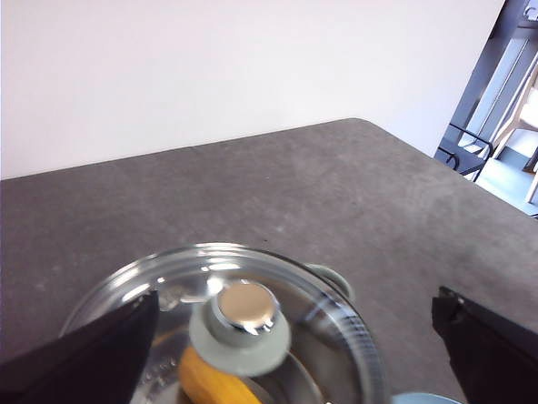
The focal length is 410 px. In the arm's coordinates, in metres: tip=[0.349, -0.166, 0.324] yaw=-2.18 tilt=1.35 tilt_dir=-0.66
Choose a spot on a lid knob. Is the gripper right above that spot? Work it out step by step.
Lid knob: at (243, 319)
Where the gripper would land: below the picture
Gap right in the picture ≈ -0.014 m
Gap up in the picture ≈ 0.093 m
Picture right, in the arm's axes = (cos(yaw), sin(yaw)) = (cos(-2.18), sin(-2.18)) = (-0.572, -0.820)
Picture up, in the arm's axes = (-sin(yaw), cos(yaw)) = (0.820, -0.572)
Move = gap right · picture right + gap up · picture up = -0.014 · (-0.572, -0.820) + 0.093 · (0.820, -0.572) = (0.084, -0.042) m
Target = tip + move = (0.349, -0.166) + (0.084, -0.042) = (0.433, -0.208) m
Length of the move = √(0.084² + (-0.042)²) = 0.094 m
Lined up (within 0.02 m)? 0.094 ≥ 0.02, so no
